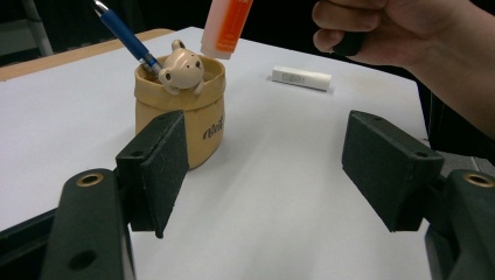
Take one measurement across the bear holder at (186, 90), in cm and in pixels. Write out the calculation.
True size: about 7.1 cm
Edges: (136, 104), (223, 104)
Size in pixels = 223 - 136 = 87 px
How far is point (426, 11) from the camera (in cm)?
20.0
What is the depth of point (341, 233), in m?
0.188
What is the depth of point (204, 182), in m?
0.216
